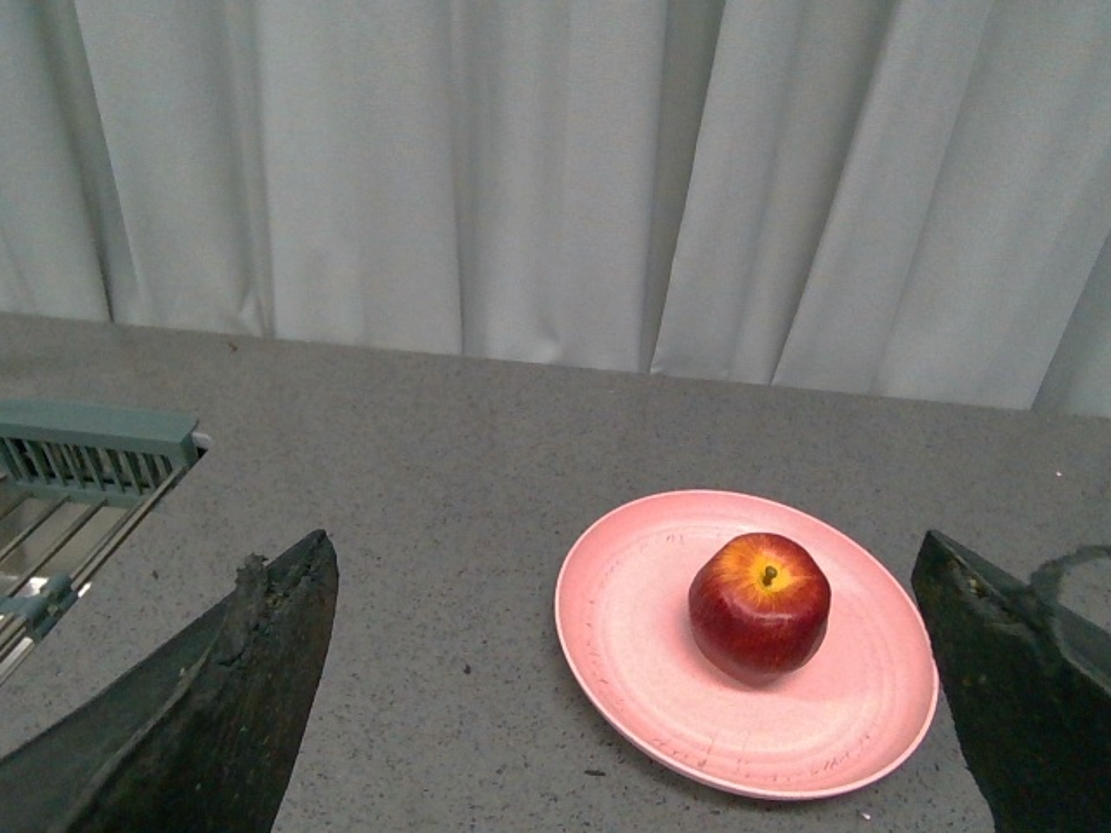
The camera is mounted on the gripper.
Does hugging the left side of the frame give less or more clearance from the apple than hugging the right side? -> More
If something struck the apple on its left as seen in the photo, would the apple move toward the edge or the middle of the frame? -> The edge
